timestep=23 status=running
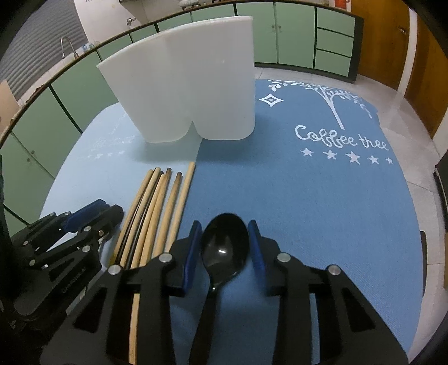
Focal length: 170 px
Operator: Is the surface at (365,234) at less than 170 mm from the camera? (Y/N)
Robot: Y
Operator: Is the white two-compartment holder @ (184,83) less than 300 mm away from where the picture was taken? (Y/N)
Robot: Y
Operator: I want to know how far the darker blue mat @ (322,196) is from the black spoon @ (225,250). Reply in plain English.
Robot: In the real scene, the darker blue mat @ (322,196) and the black spoon @ (225,250) are separated by 90 mm, point to point.
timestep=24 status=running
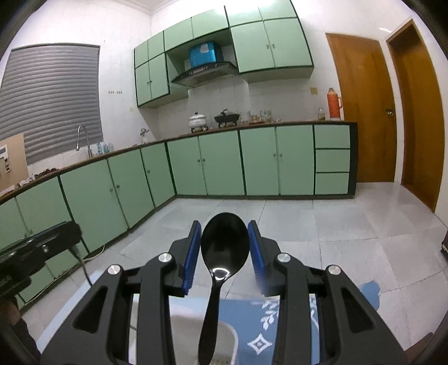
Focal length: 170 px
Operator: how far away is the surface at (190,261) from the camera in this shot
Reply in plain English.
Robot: The depth of the surface at (190,261) is 83 mm.
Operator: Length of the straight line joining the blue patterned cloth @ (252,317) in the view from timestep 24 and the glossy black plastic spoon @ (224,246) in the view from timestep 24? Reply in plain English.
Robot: As the crow flies, the blue patterned cloth @ (252,317) in the view from timestep 24 to the glossy black plastic spoon @ (224,246) in the view from timestep 24 is 186 mm.
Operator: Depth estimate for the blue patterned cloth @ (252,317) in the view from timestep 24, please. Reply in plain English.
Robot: The blue patterned cloth @ (252,317) in the view from timestep 24 appears at a camera distance of 197 mm.
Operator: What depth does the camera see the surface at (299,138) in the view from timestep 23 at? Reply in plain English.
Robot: The distance from the camera to the surface at (299,138) in the view from timestep 23 is 165 mm.
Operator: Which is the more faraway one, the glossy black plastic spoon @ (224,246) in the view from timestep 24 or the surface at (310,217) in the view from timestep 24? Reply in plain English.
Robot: Of the glossy black plastic spoon @ (224,246) in the view from timestep 24 and the surface at (310,217) in the view from timestep 24, the more distant from the viewpoint is the surface at (310,217) in the view from timestep 24.
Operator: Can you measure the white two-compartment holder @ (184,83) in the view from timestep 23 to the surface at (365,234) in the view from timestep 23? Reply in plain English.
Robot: The 3D distance between the white two-compartment holder @ (184,83) in the view from timestep 23 and the surface at (365,234) in the view from timestep 23 comes to 199 mm.
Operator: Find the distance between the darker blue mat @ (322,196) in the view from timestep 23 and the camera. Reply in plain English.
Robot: Measured from the camera, the darker blue mat @ (322,196) in the view from timestep 23 is 128 mm away.
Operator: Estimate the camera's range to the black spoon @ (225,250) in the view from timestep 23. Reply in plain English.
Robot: The black spoon @ (225,250) in the view from timestep 23 is at a depth of 106 mm.
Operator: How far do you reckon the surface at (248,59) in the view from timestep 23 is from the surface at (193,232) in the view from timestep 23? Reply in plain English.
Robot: Measured in 3D, the distance from the surface at (248,59) in the view from timestep 23 to the surface at (193,232) in the view from timestep 23 is 132 mm.
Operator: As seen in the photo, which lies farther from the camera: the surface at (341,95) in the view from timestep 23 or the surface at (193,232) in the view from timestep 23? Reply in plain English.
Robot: Of the surface at (341,95) in the view from timestep 23 and the surface at (193,232) in the view from timestep 23, the more distant from the viewpoint is the surface at (341,95) in the view from timestep 23.
